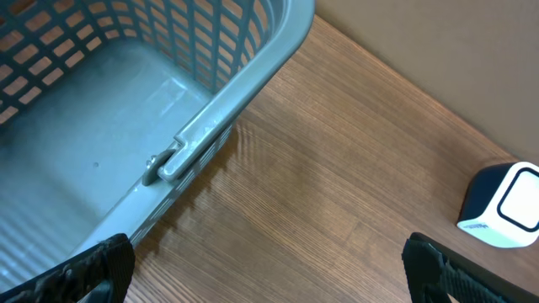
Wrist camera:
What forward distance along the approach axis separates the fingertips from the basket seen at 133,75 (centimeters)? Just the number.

34.2

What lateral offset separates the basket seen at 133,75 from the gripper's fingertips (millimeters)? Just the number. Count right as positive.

-204

